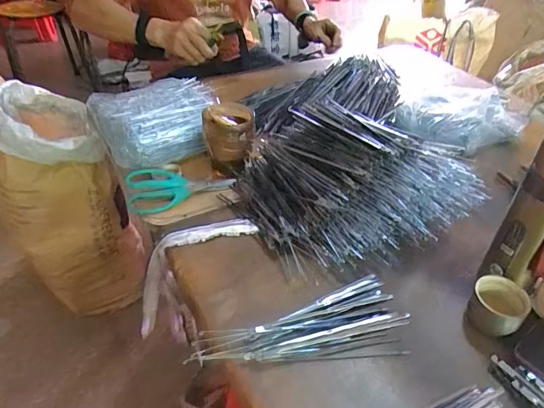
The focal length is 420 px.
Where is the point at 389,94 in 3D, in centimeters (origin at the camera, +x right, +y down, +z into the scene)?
(26.1, -24.2, 91.8)

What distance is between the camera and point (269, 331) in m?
0.48

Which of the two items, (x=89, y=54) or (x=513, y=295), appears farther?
(x=89, y=54)

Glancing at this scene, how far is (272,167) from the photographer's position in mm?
655

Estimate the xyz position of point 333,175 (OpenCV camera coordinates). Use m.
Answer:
(0.089, -0.041, 0.593)

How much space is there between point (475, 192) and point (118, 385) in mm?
978

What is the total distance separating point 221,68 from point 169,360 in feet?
2.73

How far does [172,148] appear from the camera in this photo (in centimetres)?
72.2

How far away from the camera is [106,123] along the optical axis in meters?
0.72

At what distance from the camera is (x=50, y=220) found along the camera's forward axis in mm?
1032

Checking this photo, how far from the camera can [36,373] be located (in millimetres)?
1115

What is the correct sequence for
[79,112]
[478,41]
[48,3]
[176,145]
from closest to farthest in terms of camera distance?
[176,145] < [79,112] < [478,41] < [48,3]

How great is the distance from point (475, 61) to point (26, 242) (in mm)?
1632

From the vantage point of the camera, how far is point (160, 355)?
114.6cm

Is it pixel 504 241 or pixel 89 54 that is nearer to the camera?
pixel 504 241

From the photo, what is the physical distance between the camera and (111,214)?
107.3cm

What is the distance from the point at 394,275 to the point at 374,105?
0.43 meters

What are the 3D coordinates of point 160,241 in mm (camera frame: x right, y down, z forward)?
(-158, 53, 615)

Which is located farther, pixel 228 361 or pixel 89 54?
pixel 89 54

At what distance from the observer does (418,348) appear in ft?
1.59

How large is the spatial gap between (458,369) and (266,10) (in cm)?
228.9

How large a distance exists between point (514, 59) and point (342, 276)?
4.224 ft

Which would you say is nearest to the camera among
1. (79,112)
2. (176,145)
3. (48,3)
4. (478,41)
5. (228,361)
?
(228,361)
